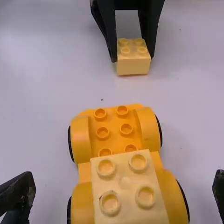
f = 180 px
The gap between the jaw tips and the pale yellow brick @ <130, 186> is about 10 millimeters.
